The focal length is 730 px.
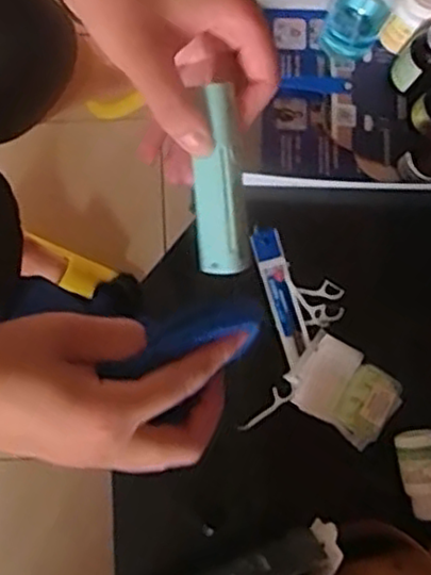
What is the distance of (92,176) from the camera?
1266mm

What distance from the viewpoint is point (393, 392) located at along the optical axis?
705mm

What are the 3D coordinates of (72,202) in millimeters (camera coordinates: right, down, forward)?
(-252, -149, 1268)

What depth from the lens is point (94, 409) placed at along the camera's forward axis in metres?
0.33

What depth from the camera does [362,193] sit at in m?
0.76

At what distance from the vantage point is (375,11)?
2.287 ft

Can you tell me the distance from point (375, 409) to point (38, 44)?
1.540 ft

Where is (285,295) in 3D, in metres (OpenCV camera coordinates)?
(0.068, 0.007, 0.730)

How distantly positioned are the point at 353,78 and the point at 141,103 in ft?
1.79

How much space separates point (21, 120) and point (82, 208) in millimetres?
576

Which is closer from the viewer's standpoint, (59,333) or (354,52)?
(59,333)

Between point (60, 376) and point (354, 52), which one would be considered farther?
point (354, 52)

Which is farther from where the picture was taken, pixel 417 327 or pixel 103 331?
pixel 417 327

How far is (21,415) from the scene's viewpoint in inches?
13.02

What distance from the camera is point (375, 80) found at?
74.8 cm

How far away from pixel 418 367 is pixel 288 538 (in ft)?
0.92

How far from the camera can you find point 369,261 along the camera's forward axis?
0.88 metres

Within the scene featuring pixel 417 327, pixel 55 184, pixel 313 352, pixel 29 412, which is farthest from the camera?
pixel 55 184

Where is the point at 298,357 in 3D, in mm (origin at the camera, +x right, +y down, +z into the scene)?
(79, 65, 721)

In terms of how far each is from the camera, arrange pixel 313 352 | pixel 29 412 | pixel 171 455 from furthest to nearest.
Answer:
pixel 313 352, pixel 171 455, pixel 29 412

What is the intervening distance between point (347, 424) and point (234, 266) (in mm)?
389

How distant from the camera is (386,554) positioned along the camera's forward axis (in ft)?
2.19

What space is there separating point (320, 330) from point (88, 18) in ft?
1.49
